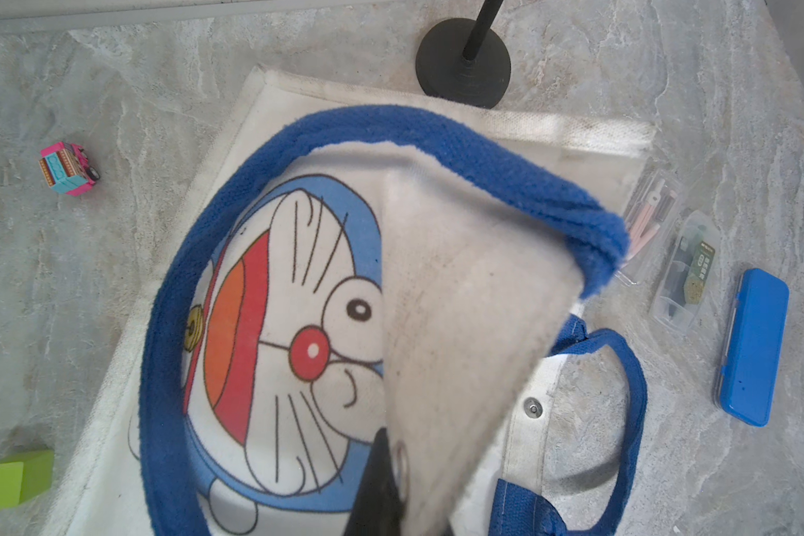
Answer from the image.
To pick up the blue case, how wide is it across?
58 mm
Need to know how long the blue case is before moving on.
157 mm
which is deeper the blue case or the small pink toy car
The blue case
